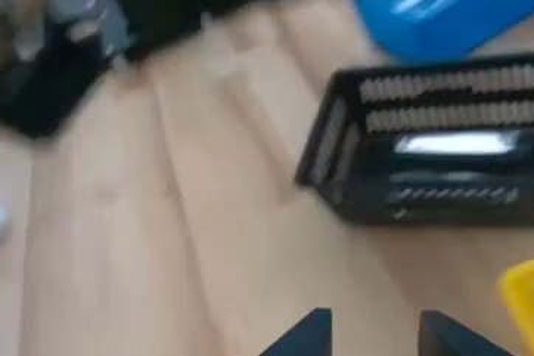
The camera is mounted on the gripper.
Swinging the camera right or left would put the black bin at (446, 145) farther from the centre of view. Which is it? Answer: left
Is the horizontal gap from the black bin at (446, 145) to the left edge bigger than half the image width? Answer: yes
